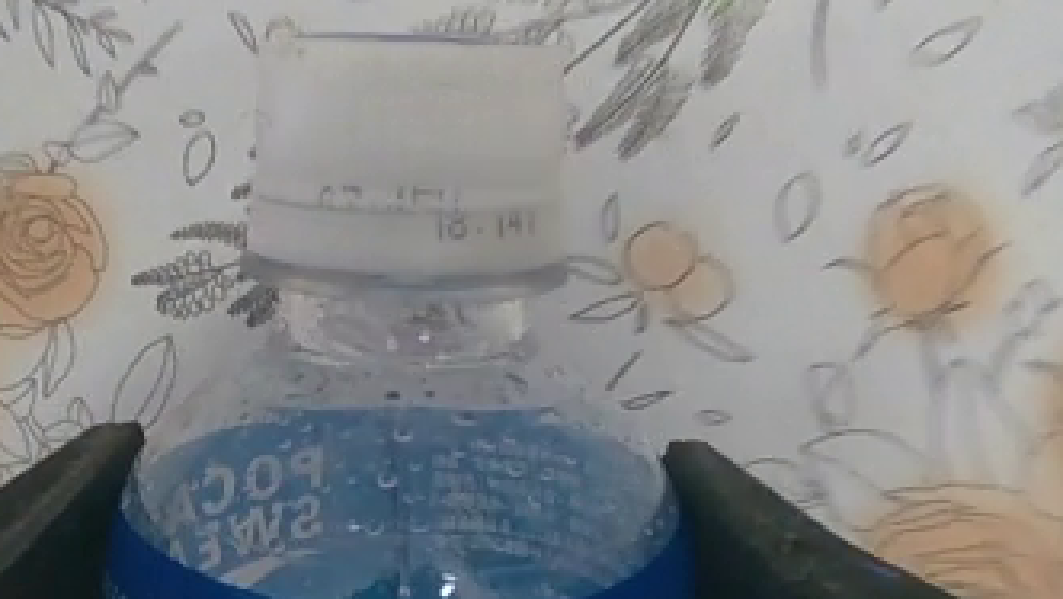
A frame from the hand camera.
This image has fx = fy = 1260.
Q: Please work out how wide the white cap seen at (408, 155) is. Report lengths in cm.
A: Best guess: 2.8 cm.
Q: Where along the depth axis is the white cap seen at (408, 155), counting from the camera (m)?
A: 0.109 m from the camera.
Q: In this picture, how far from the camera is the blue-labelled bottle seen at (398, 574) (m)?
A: Close to 0.105 m.
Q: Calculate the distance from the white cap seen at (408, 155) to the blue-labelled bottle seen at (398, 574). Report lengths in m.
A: My estimate is 0.036 m.
